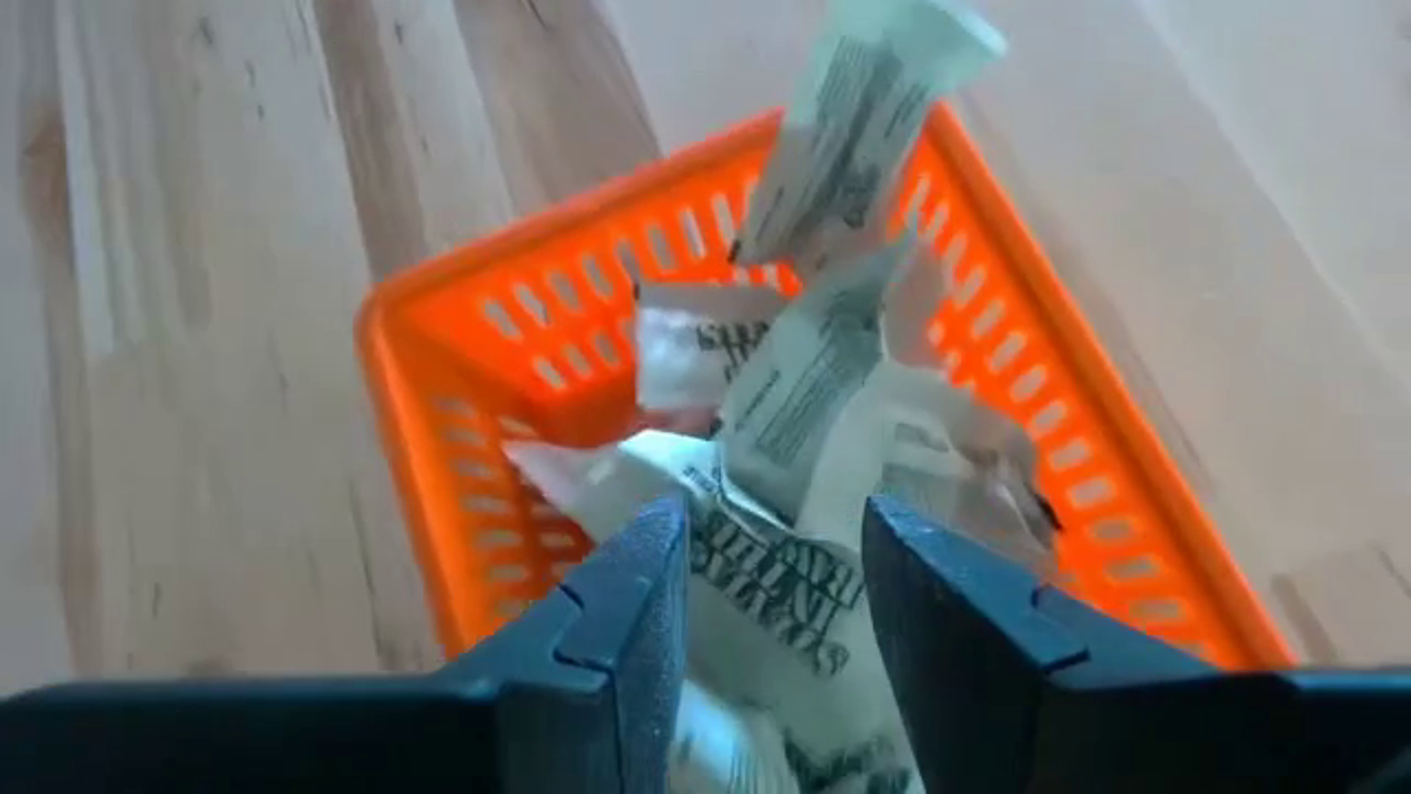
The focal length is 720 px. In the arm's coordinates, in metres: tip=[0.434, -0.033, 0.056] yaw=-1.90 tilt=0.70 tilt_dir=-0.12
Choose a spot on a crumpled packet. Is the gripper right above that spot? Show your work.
Crumpled packet: pixel (770, 585)
Spot straight below the gripper: (791, 531)
Gap right in the image ≈ -0.005 m
Gap up in the image ≈ -0.008 m
Image right, in the arm's axes = (cos(yaw), sin(yaw)) = (cos(-1.90), sin(-1.90)) = (-0.323, -0.946)
Image up, in the arm's axes = (-sin(yaw), cos(yaw)) = (0.946, -0.323)
Move = gap right × image right + gap up × image up = -0.005 × (-0.323, -0.946) + (-0.008) × (0.946, -0.323) = (-0.006, 0.007) m
New position = tip + move = (0.434, -0.033) + (-0.006, 0.007) = (0.428, -0.026) m
Length of the move = √((-0.006)² + 0.007²) = 0.009 m
Lined up (within 0.02 m)? 0.009 < 0.02, so yes
